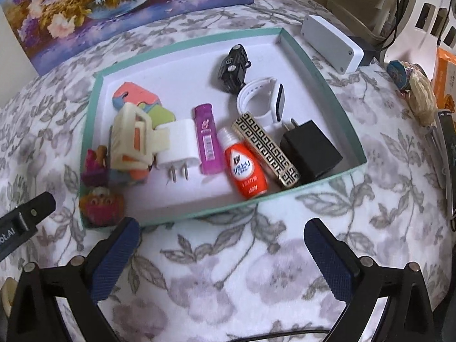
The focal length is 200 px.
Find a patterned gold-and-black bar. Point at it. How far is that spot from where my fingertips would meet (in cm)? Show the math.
Where the fingertips would meet: pixel (222, 214), depth ≈ 12.9 cm
Patterned gold-and-black bar: pixel (265, 150), depth ≈ 17.6 cm
Forward = object depth − fingertip depth = 17.6 − 12.9 = 4.7 cm
Right of the fingertips ≈ 3.9 cm
Down from the fingertips ≈ -4.6 cm
Total distance = √(forward² + right² + down²) = √(4.7² + 3.9² + (-4.6)²) = 7.6 cm
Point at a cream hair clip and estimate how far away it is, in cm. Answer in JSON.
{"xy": [132, 137], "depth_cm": 14.7}
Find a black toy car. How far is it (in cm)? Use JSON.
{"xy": [234, 69], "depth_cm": 20.4}
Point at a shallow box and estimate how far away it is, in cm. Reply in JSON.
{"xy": [320, 81], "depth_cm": 20.7}
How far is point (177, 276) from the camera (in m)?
0.16
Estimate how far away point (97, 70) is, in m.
0.29
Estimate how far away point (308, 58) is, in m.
0.22
